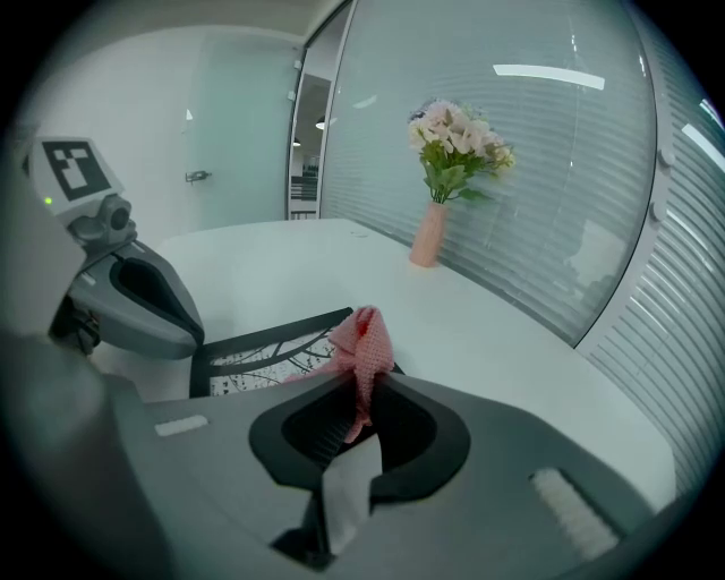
Query: Which of these is closer to the viewer: the cloth located at (361, 338) or the point at (349, 249)?
Result: The cloth located at (361, 338)
Query: is the point at (344, 176) behind the point at (258, 249) depth-wise
Result: Yes
Query: closer to camera: the point at (495, 300) or the point at (242, 378)?
Result: The point at (242, 378)
Query: What is the distance between the camera and the point at (477, 196), in millimeters?
Result: 247 mm
Query: Depth to the point at (432, 182), please. In millimeters, please.
Result: 258 mm
